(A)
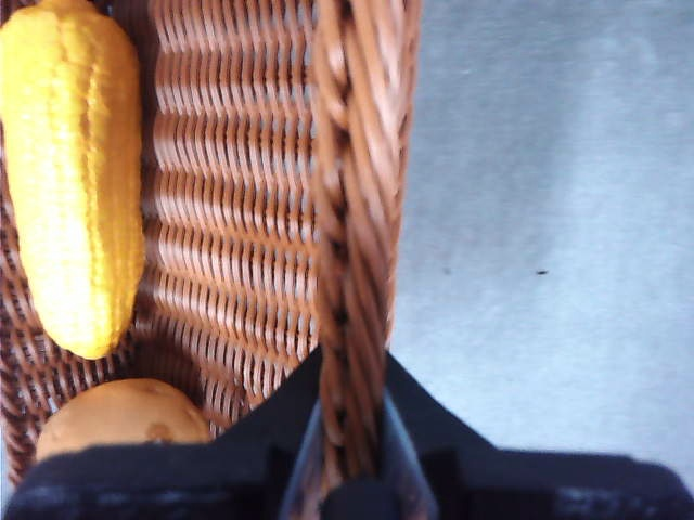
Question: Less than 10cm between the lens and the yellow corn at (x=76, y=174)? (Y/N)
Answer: N

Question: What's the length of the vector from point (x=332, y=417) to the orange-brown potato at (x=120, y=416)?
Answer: 13.3cm

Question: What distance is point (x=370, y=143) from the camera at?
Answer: 8.9cm

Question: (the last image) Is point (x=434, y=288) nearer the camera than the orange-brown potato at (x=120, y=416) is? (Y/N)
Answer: N

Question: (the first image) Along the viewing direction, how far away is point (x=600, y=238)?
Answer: 27.9cm

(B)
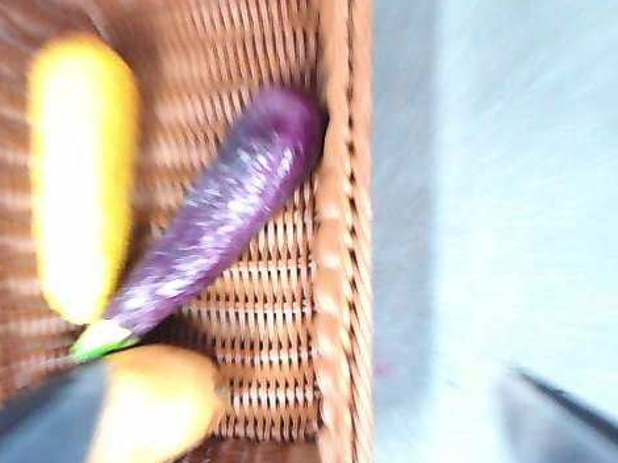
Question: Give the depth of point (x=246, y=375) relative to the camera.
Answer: 30.4cm

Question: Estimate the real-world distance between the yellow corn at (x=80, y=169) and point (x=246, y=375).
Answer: 12.9cm

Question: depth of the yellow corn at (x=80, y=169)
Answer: 26.9cm

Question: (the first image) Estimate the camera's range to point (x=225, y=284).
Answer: 19.4cm

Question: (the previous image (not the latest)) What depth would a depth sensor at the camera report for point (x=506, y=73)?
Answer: 27.0cm

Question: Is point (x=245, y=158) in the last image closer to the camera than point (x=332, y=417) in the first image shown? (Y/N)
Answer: N

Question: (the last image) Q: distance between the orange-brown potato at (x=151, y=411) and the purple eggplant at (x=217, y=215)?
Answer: 9.1cm

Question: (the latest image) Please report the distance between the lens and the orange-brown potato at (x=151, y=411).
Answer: 25.7cm

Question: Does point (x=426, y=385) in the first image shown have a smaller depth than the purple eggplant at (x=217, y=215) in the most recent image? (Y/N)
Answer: N

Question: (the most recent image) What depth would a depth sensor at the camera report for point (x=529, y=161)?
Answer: 28.0cm

